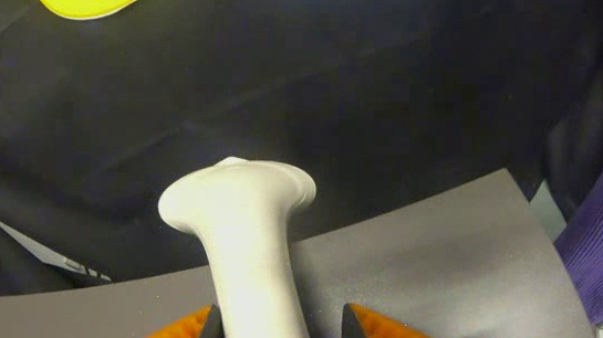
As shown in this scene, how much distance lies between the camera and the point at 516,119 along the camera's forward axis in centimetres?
79.2

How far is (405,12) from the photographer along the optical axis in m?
0.56

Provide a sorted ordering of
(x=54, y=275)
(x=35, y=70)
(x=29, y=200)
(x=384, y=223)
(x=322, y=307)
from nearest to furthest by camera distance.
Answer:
(x=322, y=307)
(x=384, y=223)
(x=35, y=70)
(x=29, y=200)
(x=54, y=275)

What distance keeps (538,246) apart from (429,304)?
75mm

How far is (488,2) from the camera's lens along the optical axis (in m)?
0.55

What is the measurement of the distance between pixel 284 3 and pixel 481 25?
38.0 cm

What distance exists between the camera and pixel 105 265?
0.83 metres

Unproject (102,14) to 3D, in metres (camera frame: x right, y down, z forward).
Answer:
(-0.306, -0.275, 0.454)

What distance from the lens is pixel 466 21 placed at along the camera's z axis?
0.57 metres

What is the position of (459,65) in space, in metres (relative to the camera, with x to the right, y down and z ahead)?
(0.319, -0.233, 0.650)

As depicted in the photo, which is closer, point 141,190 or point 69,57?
point 69,57

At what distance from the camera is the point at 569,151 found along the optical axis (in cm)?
78.1

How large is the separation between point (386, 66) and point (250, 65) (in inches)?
9.80

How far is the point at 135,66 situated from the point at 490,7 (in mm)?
654

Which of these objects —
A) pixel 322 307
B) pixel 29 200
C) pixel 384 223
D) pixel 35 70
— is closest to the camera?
pixel 322 307

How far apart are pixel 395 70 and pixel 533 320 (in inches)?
22.86

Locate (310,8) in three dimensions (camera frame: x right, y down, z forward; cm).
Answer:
(1.8, -29.7, 53.2)

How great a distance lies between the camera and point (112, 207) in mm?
715

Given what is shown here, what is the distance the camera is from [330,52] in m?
0.59

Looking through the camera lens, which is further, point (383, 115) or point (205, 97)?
point (383, 115)

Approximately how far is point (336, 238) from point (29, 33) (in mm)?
585

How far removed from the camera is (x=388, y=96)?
2.234 feet

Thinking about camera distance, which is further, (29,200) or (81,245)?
(81,245)
